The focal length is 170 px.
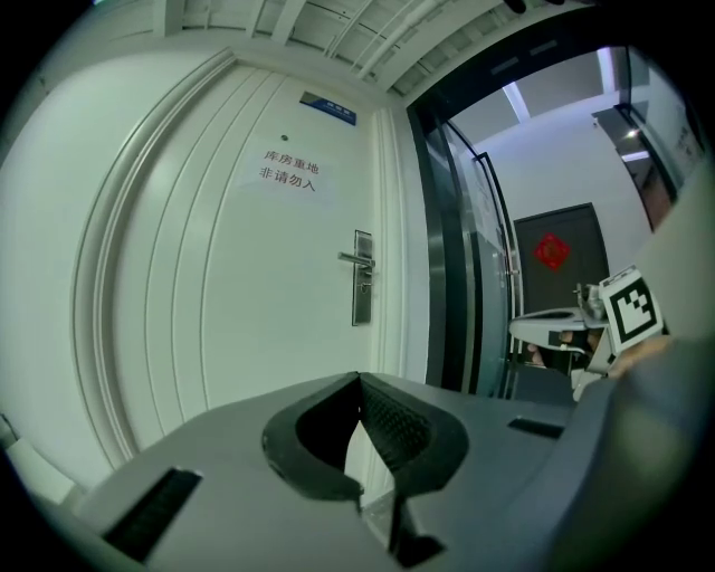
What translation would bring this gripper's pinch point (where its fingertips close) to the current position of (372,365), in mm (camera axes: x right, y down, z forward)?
(39, 235, 465)

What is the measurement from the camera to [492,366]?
0.808 meters

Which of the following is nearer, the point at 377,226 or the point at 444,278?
the point at 377,226

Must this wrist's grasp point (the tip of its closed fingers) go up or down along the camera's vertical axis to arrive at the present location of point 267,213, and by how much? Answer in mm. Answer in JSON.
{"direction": "up", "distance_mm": 267}

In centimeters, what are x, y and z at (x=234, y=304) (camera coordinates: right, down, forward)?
(-32.3, 4.7, 37.4)

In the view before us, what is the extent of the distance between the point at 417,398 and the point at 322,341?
18.19 inches

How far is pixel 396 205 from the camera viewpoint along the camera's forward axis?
2.204ft

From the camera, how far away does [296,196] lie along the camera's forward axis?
491mm

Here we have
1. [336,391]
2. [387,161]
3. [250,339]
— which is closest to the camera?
[336,391]

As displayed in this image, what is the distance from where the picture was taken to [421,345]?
69.6cm

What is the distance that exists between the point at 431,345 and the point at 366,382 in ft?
2.411

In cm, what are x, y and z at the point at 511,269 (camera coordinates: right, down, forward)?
(122.3, -13.4, 108.7)

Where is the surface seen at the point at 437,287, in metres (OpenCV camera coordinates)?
(0.358, 0.006, 0.734)

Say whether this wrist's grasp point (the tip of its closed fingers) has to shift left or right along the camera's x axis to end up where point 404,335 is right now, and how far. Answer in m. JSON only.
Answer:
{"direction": "right", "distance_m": 0.164}

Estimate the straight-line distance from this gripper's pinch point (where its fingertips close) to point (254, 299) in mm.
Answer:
411

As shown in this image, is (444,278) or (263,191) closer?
(263,191)

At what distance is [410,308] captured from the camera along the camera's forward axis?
0.673 m

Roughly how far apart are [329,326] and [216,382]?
1.167 ft

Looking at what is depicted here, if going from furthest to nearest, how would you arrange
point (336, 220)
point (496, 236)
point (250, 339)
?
point (496, 236) → point (336, 220) → point (250, 339)

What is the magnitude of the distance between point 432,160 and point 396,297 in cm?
87.0

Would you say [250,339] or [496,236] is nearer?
[250,339]

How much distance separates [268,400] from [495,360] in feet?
4.197

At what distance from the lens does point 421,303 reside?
72.1cm

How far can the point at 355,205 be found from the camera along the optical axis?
24.24 inches

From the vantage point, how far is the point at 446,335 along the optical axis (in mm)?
669

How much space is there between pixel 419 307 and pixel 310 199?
1.988 feet

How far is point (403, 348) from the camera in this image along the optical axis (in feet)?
1.976
